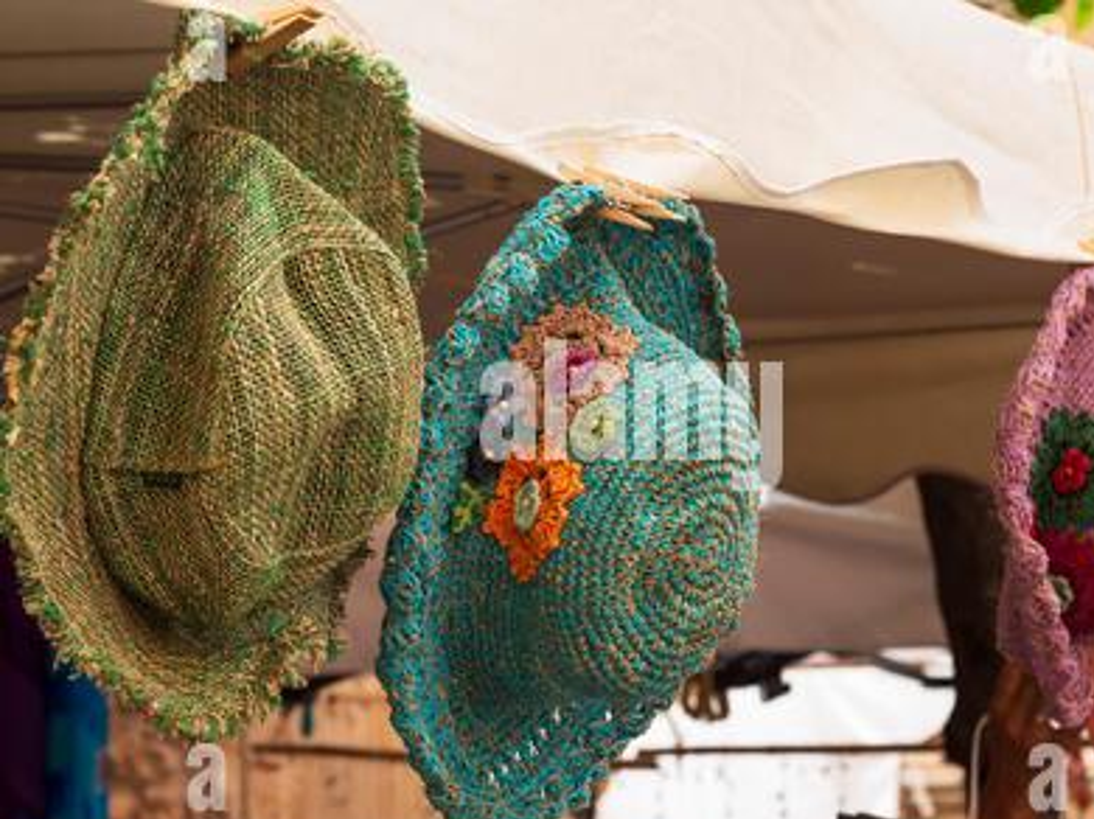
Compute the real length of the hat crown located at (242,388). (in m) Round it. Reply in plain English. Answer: The physical length of the hat crown located at (242,388) comes to roughly 0.2 metres.
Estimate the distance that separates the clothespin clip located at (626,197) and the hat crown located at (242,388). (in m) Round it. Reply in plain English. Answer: The real-world distance between the clothespin clip located at (626,197) and the hat crown located at (242,388) is approximately 0.3 metres.
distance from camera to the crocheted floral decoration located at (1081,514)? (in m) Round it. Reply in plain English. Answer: The photo places the crocheted floral decoration located at (1081,514) at a depth of 2.0 metres.
